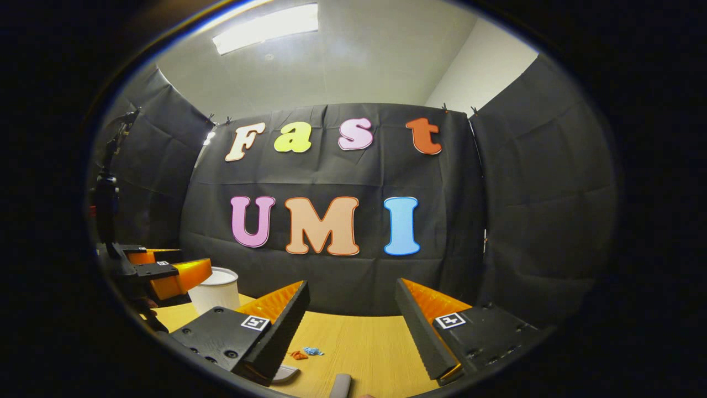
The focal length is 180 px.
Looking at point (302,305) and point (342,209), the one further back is point (342,209).
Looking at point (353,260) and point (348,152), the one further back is point (348,152).
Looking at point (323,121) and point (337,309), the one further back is point (323,121).
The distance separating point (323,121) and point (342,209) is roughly 60 cm.
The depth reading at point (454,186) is 77 cm.
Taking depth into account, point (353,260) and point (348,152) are 58 cm apart.
